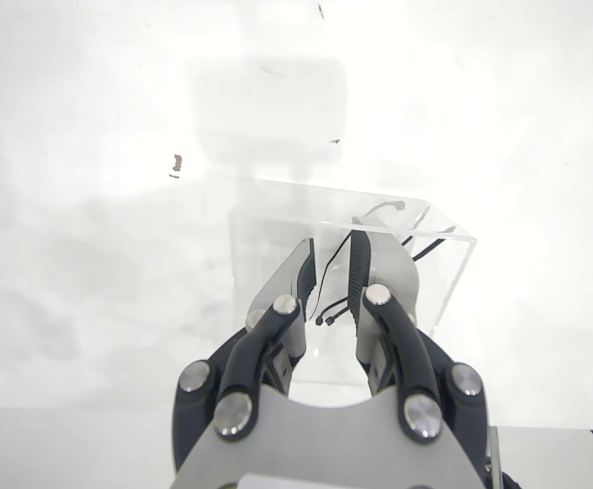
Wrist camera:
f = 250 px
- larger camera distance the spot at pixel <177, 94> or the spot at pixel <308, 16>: the spot at pixel <177, 94>
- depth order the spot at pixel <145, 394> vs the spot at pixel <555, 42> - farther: the spot at pixel <145, 394>
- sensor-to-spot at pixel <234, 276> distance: 15.9 centimeters
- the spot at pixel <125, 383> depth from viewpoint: 21.7 centimeters
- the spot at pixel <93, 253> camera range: 16.1 centimeters
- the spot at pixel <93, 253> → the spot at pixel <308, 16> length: 16.4 centimeters
